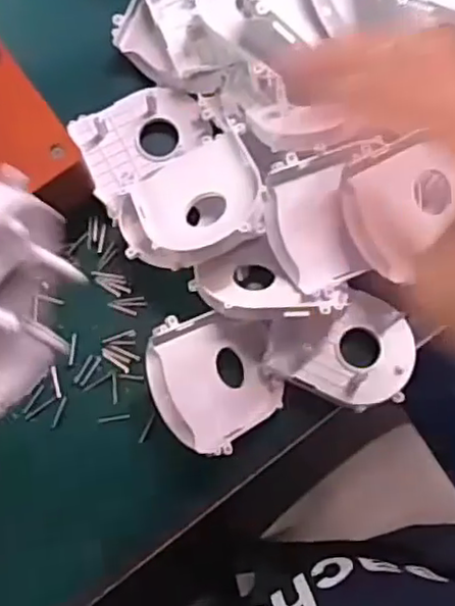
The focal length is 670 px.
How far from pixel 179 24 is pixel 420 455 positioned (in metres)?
0.356

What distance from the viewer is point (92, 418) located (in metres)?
0.384

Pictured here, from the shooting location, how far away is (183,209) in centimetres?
36.9

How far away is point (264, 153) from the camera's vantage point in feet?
1.198

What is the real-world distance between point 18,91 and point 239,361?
18.1 centimetres

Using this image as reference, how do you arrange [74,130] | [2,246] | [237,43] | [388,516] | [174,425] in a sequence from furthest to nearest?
[388,516]
[74,130]
[237,43]
[174,425]
[2,246]

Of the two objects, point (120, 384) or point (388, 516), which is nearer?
point (120, 384)

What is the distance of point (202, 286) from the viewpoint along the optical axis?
1.188 feet

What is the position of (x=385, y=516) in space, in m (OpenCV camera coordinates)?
(0.119, 0.163, 0.496)

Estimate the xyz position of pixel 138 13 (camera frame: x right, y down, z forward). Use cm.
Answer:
(-5.3, -16.6, 41.2)

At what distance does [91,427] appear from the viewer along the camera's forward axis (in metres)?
0.383

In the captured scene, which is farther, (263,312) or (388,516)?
(388,516)

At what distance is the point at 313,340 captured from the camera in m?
0.379

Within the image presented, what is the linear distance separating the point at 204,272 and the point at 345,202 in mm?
83

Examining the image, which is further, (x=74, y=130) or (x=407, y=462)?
(x=407, y=462)

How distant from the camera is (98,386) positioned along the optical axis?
386 millimetres

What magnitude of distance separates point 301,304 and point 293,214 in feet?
0.156

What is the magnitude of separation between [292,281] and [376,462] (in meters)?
0.217

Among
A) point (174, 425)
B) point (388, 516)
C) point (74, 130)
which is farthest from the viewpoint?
point (388, 516)

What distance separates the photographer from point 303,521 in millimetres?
500

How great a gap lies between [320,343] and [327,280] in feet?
0.130

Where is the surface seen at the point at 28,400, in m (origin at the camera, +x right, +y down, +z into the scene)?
(-0.116, 0.058, 0.383)

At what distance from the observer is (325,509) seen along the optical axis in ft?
1.642
